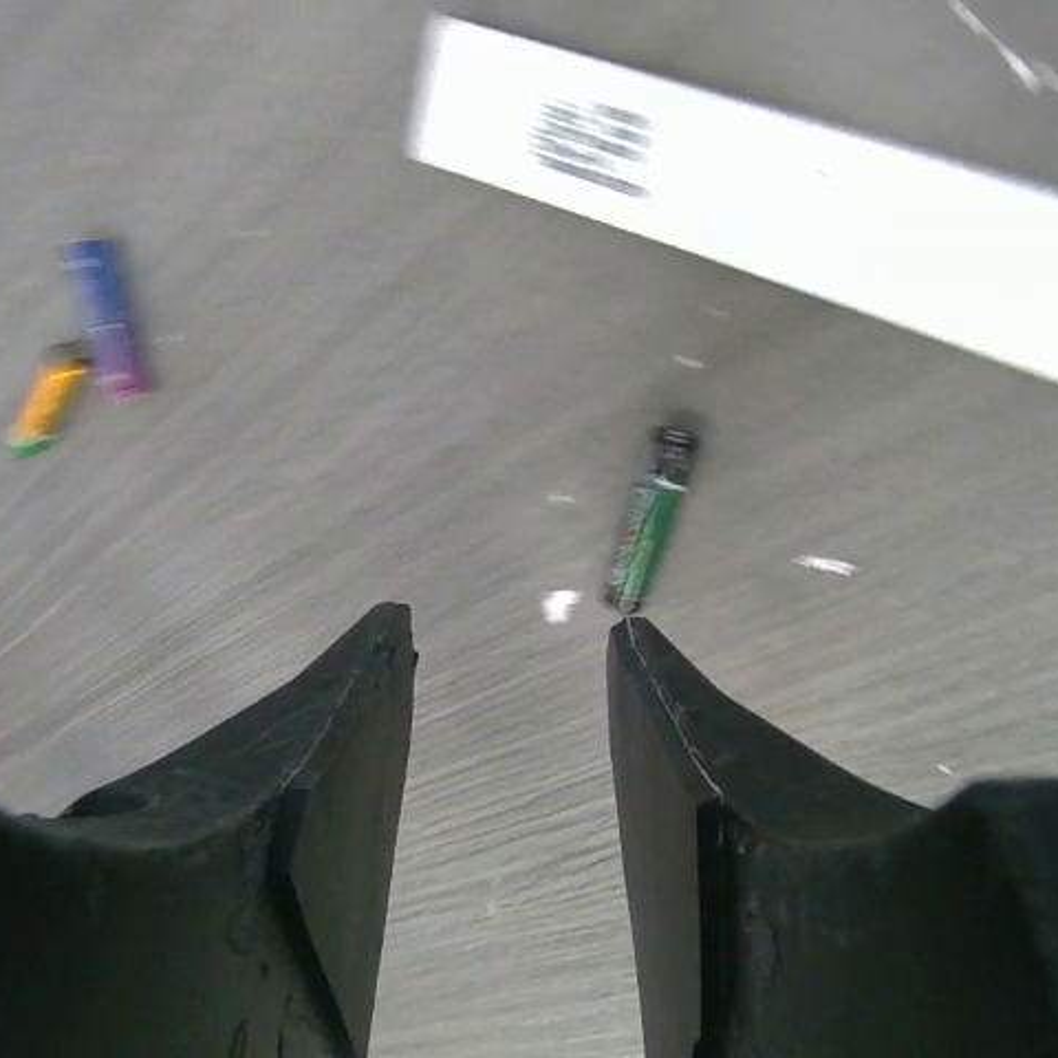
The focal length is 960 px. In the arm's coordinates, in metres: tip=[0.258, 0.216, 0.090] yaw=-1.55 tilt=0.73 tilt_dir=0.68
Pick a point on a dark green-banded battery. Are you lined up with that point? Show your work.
Dark green-banded battery: at (649, 521)
Where the gripper would land if it went straight down: (675, 515)
Offset right in the image: about -0.005 m
Offset up in the image: about -0.002 m
Image right, in the arm's axes = (cos(yaw), sin(yaw)) = (cos(-1.55), sin(-1.55)) = (0.021, -1.000)
Image up, in the arm's axes = (-sin(yaw), cos(yaw)) = (1.000, 0.021)
Move = offset right * image right + offset up * image up = -0.005 * (0.021, -1.000) + (-0.002) * (1.000, 0.021) = (-0.002, 0.005) m
Goal = tip + move = (0.258, 0.216) + (-0.002, 0.005) = (0.256, 0.221) m
Length of the move = sqrt((-0.002)^2 + 0.005^2) = 0.005 m
Lined up (within 0.02 m)? 0.005 < 0.02, so yes
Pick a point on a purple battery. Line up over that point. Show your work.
Purple battery: at (109, 318)
Where the gripper would land if it went straight down: (675, 515)
Offset right in the image: about -0.159 m
Offset up in the image: about 0.035 m
Image right, in the arm's axes = (cos(yaw), sin(yaw)) = (cos(-1.55), sin(-1.55)) = (0.021, -1.000)
Image up, in the arm's axes = (-sin(yaw), cos(yaw)) = (1.000, 0.021)
Move = offset right * image right + offset up * image up = -0.159 * (0.021, -1.000) + 0.035 * (1.000, 0.021) = (0.032, 0.160) m
Goal = tip + move = (0.258, 0.216) + (0.032, 0.160) = (0.290, 0.376) m
Length of the move = sqrt(0.032^2 + 0.160^2) = 0.163 m
Lined up before the move (within 0.02 m)? 0.163 >= 0.02, so no
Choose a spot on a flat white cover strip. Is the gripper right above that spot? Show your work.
Flat white cover strip: at (823, 210)
Where the gripper would land if it went straight down: (675, 515)
Offset right in the image: about 0.026 m
Offset up in the image: about 0.063 m
Image right, in the arm's axes = (cos(yaw), sin(yaw)) = (cos(-1.55), sin(-1.55)) = (0.021, -1.000)
Image up, in the arm's axes = (-sin(yaw), cos(yaw)) = (1.000, 0.021)
Move = offset right * image right + offset up * image up = 0.026 * (0.021, -1.000) + 0.063 * (1.000, 0.021) = (0.064, -0.025) m
Goal = tip + move = (0.258, 0.216) + (0.064, -0.025) = (0.322, 0.191) m
Length of the move = sqrt(0.064^2 + (-0.025)^2) = 0.069 m
Lined up (within 0.02 m)? 0.069 >= 0.02, so no
